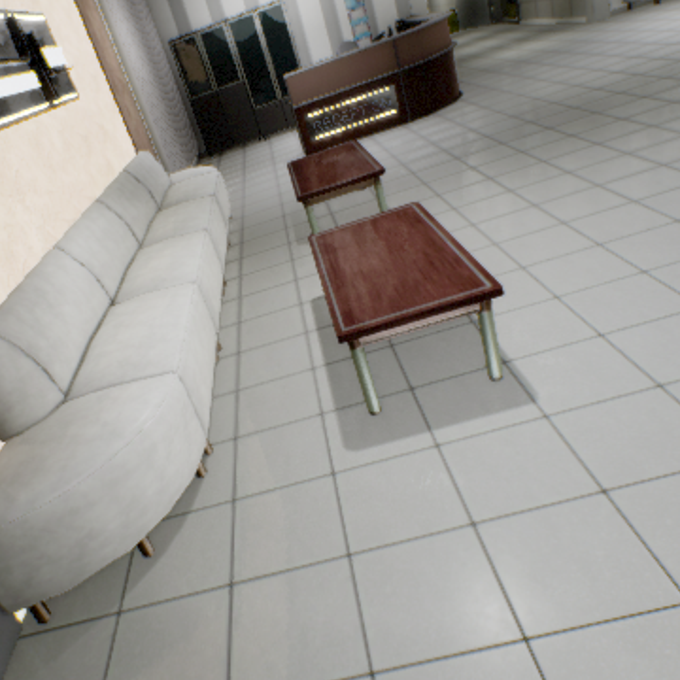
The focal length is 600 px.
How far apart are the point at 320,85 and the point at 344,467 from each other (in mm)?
7204

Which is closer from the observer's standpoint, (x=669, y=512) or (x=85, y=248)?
(x=669, y=512)

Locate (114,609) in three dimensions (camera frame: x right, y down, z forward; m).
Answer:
(-0.97, 1.15, 2.48)

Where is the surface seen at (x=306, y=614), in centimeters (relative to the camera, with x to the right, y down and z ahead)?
(-14, 102, 226)

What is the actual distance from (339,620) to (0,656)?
1.40 m

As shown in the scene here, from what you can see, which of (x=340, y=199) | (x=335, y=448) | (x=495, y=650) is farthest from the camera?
(x=340, y=199)

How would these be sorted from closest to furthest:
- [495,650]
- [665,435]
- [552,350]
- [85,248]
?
[495,650]
[665,435]
[552,350]
[85,248]

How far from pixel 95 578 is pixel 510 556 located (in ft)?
5.88

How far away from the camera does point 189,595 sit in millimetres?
2456

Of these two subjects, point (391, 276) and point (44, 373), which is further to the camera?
point (391, 276)

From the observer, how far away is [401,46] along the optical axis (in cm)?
866

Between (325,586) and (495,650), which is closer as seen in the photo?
(495,650)

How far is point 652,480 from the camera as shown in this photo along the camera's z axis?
2464 mm

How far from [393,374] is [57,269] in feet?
6.98

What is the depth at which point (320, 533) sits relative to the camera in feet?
8.52

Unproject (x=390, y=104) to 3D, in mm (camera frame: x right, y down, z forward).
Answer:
(659, -3424, 8945)

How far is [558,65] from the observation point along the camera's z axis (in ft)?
31.8

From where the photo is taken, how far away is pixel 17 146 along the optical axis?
3.86m

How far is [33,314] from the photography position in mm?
3002

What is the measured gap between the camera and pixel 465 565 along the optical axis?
2308 mm

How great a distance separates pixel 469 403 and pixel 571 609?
3.87 ft

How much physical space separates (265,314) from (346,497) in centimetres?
221

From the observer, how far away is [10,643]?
239 cm
